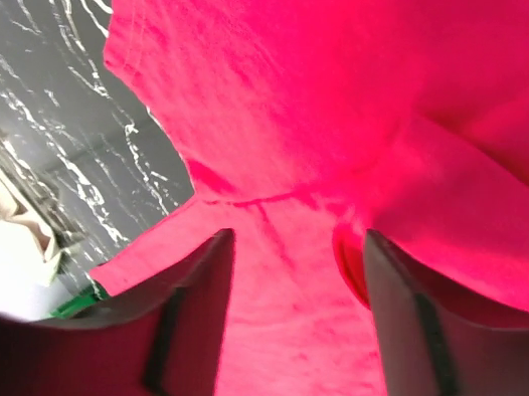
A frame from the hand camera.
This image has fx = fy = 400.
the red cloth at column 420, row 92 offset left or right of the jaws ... Right by 39 mm
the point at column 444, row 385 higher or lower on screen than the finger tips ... Lower
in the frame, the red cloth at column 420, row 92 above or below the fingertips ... Above
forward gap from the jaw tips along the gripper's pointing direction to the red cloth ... 22 mm
